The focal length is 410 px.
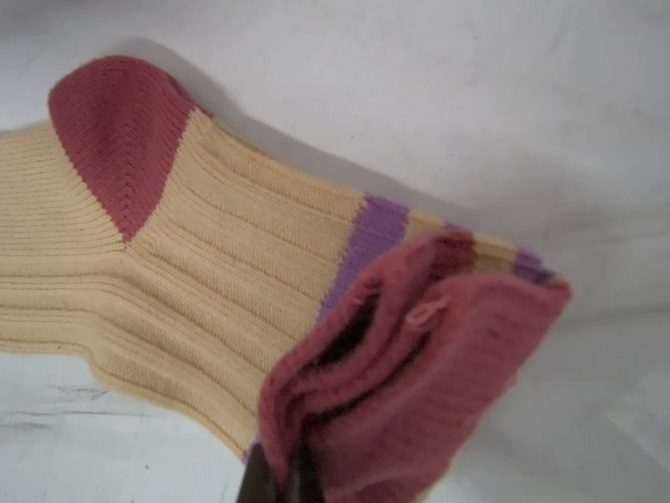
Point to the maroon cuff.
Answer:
(395,394)

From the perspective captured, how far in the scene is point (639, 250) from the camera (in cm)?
11.1

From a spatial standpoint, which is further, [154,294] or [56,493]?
[56,493]

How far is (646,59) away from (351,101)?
0.069 meters

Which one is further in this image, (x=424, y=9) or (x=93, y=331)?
(x=93, y=331)

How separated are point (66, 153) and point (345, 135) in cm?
9.8

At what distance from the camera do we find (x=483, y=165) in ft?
0.372

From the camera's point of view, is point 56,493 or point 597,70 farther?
point 56,493

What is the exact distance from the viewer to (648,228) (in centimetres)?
11.0

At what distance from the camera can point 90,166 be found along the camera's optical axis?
0.420 feet

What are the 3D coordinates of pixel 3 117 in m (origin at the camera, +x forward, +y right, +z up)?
(0.136, -0.127, 0.048)

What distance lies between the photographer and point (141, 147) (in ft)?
0.405

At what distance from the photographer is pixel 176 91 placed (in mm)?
121

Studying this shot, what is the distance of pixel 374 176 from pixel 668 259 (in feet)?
0.237

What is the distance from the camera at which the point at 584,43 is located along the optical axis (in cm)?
10.7

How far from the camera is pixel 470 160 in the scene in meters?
0.114

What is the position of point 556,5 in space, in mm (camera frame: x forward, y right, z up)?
(107, 54, 57)

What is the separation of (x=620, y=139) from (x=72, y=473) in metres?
0.208
